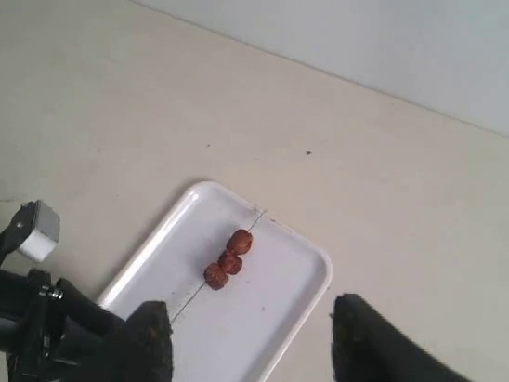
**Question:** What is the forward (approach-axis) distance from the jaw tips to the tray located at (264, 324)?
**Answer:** 294 millimetres

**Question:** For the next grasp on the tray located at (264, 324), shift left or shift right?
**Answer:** right

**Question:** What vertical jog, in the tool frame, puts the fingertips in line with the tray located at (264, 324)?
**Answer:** down: 205 millimetres

